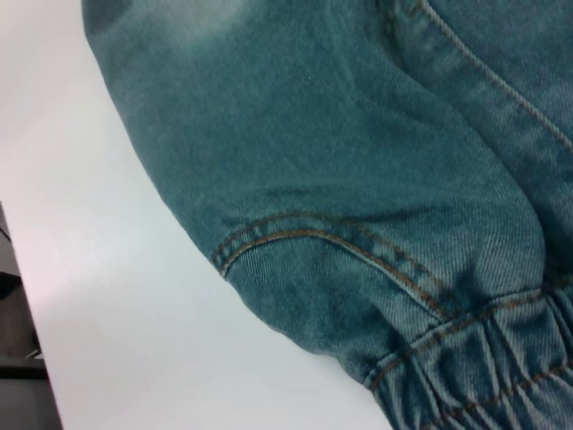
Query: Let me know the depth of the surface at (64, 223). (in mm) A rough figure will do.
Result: 287 millimeters.
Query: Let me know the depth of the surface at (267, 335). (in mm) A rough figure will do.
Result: 231 millimeters.
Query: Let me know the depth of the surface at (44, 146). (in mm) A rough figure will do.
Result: 308 millimeters.
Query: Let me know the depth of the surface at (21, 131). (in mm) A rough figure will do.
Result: 317 millimeters.
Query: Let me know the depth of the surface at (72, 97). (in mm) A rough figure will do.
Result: 311 millimeters.
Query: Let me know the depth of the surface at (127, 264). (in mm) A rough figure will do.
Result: 266 millimeters.
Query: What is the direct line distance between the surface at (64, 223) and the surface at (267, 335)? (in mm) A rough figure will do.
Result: 131 millimeters.
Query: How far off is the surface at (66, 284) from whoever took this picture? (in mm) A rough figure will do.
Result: 275 millimeters.
